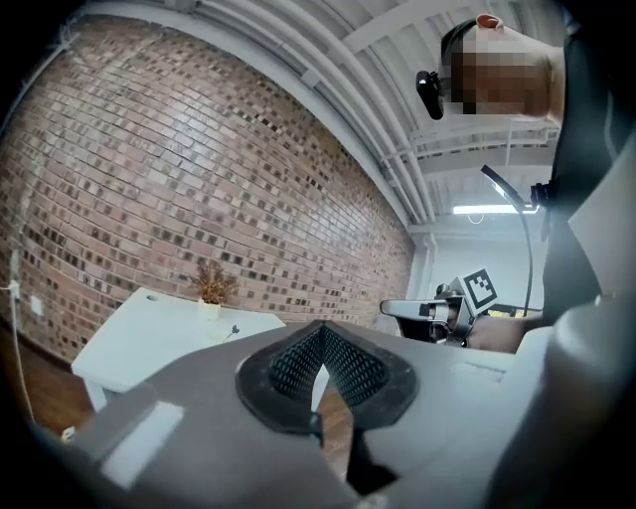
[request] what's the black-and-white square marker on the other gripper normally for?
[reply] It's a fiducial tag that cameras use to identify and track position.
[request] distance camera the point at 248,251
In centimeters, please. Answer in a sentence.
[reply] The point at 248,251 sits 84.7 centimeters from the camera.
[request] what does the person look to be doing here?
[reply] They seem to be using hand-held grippers, maybe to record a demonstration, but the exact task isn't clear.
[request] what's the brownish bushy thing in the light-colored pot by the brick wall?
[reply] a dried-looking plant or flowers
